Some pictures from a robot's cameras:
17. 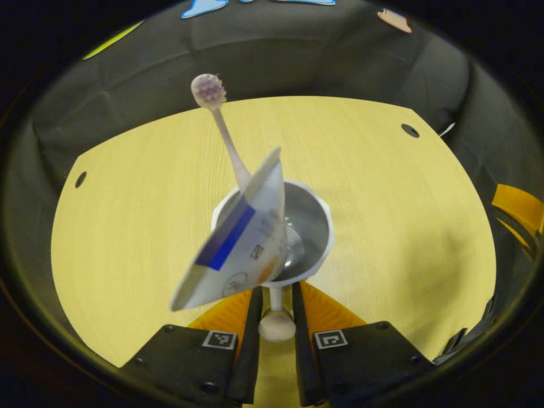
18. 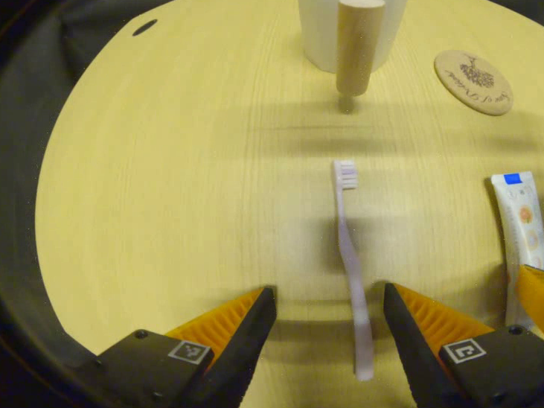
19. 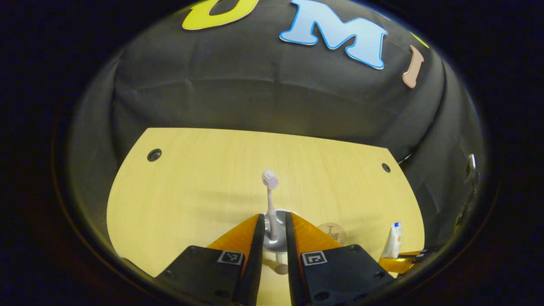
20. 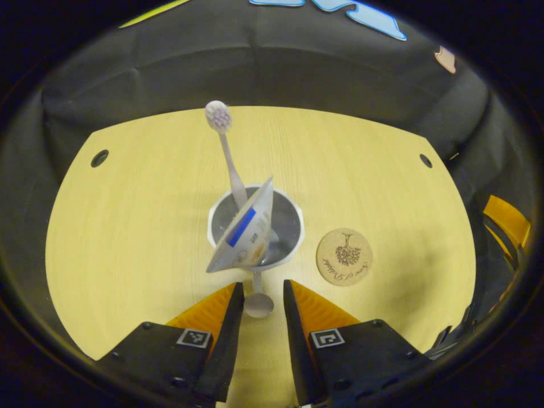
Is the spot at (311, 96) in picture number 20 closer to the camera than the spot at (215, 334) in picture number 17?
No.
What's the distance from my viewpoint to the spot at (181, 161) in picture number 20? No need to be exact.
25 centimeters.
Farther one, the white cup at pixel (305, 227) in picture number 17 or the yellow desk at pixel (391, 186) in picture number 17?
The yellow desk.
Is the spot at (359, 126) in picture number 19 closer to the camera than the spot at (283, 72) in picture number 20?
No.
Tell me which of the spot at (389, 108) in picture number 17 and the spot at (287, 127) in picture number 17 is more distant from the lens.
The spot at (389, 108) in picture number 17.
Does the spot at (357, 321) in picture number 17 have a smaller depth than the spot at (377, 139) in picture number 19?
Yes.
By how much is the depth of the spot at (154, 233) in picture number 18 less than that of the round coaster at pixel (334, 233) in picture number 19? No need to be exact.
8 centimeters.
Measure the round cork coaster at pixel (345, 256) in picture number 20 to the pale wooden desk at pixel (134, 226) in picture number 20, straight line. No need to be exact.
28 centimeters.
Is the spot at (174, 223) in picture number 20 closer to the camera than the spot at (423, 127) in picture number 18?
No.
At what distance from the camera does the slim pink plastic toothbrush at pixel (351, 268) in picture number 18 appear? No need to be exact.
14 centimeters.
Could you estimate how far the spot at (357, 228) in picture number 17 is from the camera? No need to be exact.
23 centimeters.
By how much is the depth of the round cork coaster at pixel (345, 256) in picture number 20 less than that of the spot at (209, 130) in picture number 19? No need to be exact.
27 centimeters.
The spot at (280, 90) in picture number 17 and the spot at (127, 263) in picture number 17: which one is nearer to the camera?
The spot at (127, 263) in picture number 17.
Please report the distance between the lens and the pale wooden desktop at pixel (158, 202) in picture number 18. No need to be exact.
19 centimeters.
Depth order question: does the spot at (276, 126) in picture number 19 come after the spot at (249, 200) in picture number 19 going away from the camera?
Yes.
